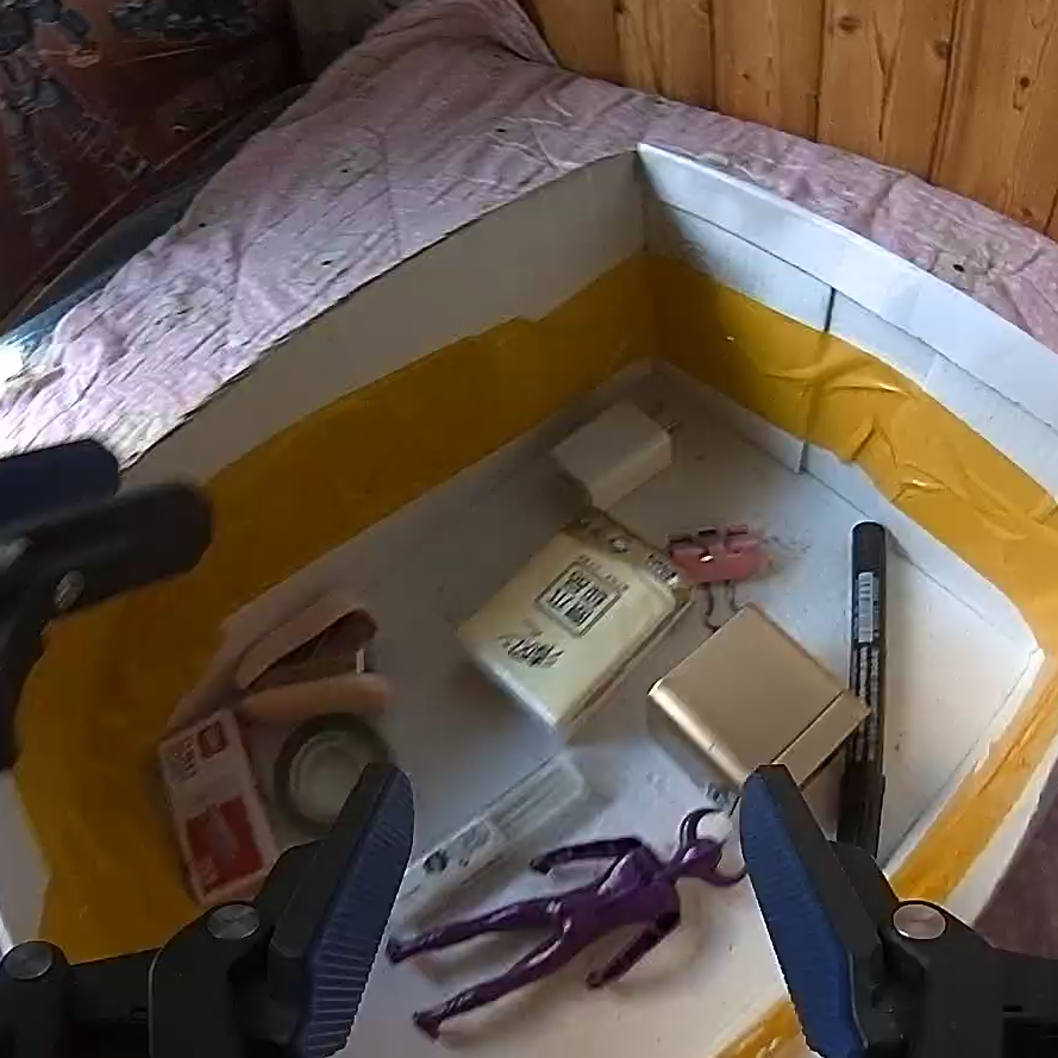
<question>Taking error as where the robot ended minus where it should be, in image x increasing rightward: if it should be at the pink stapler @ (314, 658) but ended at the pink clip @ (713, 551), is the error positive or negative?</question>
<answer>positive</answer>
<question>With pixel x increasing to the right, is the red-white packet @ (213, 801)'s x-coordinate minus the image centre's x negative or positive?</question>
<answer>negative</answer>
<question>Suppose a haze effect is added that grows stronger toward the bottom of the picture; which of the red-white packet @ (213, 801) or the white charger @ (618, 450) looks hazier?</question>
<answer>the red-white packet</answer>
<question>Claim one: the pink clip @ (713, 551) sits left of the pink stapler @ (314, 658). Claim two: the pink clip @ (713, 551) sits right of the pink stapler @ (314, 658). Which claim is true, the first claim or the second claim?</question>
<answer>the second claim</answer>
